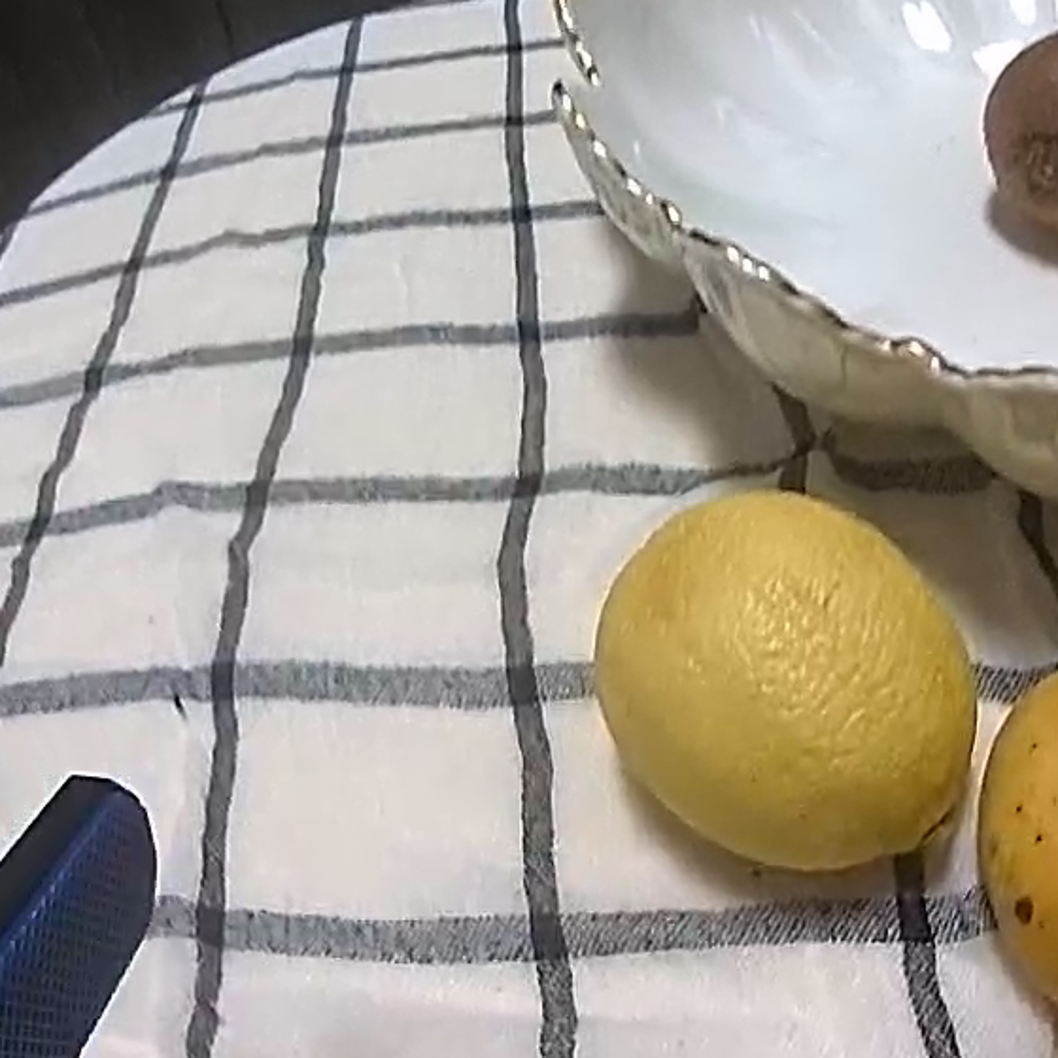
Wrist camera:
Q1. Would taping a card over the right half of the image leave the lemon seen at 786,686 mostly uncovered?
A1. no

Q2. Measured horizontally, which side edge of the photo is a longer distance from the white scalloped bowl seen at 764,97: right or left?
A2. left

